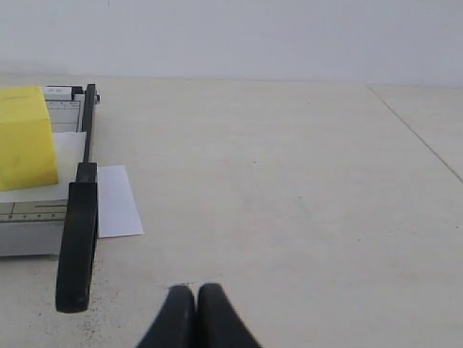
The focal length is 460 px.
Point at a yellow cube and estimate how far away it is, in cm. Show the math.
Position in the image: (6, 123)
Endpoints: (1, 87), (15, 187)
Size in pixels = √((15 − 1)² + (187 − 87)²) = 101 px
True size ≈ 8.1 cm
Distance from the camera = focal length × true size ÷ size in pixels = 460 × 8.1 ÷ 101 = 36.9 cm
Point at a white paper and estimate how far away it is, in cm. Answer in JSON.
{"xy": [119, 215], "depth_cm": 41.3}
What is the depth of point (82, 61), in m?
0.644
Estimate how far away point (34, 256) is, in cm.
36.5
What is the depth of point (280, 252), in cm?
38.9
